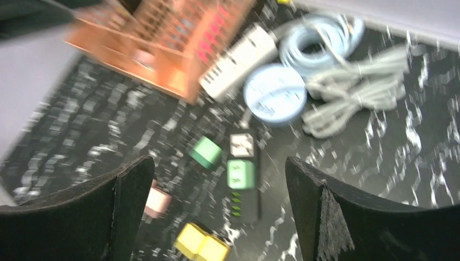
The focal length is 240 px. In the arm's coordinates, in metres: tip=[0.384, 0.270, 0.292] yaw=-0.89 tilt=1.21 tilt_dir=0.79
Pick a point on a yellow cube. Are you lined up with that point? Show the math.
Yellow cube: pixel (192, 236)
Going straight down, the gripper lands at: (270, 192)
Error right in the image ≈ -0.133 m
Error up in the image ≈ -0.071 m
Image right, in the arm's axes = (cos(yaw), sin(yaw)) = (cos(-0.89), sin(-0.89)) = (0.629, -0.777)
Image up, in the arm's axes = (-sin(yaw), cos(yaw)) = (0.777, 0.629)
Move = error right × image right + error up × image up = -0.133 × (0.629, -0.777) + (-0.071) × (0.777, 0.629) = (-0.139, 0.059) m
Goal = tip + move = (0.384, 0.270) + (-0.139, 0.059) = (0.245, 0.329) m
Distance to move = √((-0.139)² + 0.059²) = 0.151 m
Lined up (within 0.02 m)? 0.151 ≥ 0.02, so no
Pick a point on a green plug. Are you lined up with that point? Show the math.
Green plug: pixel (205, 153)
Going straight down, the gripper lands at: (270, 192)
Error right in the image ≈ -0.111 m
Error up in the image ≈ 0.069 m
Image right, in the arm's axes = (cos(yaw), sin(yaw)) = (cos(-0.89), sin(-0.89)) = (0.629, -0.777)
Image up, in the arm's axes = (-sin(yaw), cos(yaw)) = (0.777, 0.629)
Move = error right × image right + error up × image up = -0.111 × (0.629, -0.777) + 0.069 × (0.777, 0.629) = (-0.016, 0.130) m
Goal = tip + move = (0.384, 0.270) + (-0.016, 0.130) = (0.368, 0.400) m
Distance to move = √((-0.016)² + 0.130²) = 0.131 m
Lined up (within 0.02 m)? 0.131 ≥ 0.02, so no
